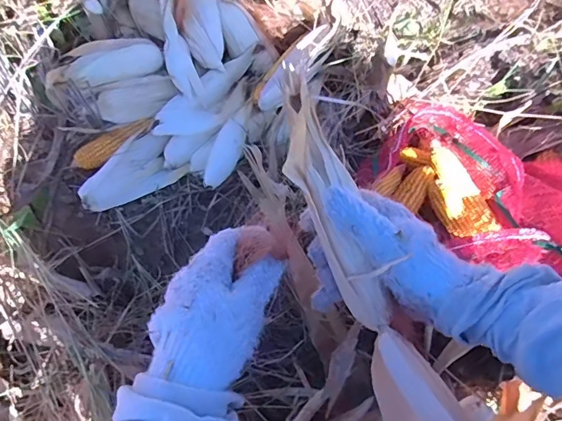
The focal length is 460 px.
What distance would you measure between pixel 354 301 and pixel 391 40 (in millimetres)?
500

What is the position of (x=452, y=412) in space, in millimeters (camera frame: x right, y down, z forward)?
(144, 169, 385)

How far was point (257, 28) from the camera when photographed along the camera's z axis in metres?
0.854

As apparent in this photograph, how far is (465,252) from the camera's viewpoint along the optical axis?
72.7cm

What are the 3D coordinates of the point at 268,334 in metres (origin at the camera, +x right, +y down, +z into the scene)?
(-0.019, 0.195, 0.723)

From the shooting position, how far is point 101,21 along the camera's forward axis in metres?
0.803

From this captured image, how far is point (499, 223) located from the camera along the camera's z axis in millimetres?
749

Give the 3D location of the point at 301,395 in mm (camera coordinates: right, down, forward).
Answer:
(30, 274, 682)

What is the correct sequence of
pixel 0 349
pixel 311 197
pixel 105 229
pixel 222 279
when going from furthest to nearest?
1. pixel 105 229
2. pixel 0 349
3. pixel 311 197
4. pixel 222 279

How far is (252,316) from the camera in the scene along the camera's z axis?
33.5 cm

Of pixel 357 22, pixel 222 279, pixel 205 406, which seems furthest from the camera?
pixel 357 22

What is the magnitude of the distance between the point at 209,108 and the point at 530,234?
21.89 inches

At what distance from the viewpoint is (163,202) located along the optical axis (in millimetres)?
779

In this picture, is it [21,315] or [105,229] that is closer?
[21,315]

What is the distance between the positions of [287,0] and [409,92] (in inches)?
11.54

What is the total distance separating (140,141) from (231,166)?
0.179 metres

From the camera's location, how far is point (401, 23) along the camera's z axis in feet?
3.044

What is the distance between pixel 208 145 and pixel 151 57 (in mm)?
192

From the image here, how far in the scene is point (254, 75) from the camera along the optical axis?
0.852m

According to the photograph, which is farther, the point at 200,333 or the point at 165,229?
the point at 165,229

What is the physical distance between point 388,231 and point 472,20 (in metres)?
0.772

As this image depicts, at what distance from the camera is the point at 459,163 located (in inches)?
30.96

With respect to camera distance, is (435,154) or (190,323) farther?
(435,154)
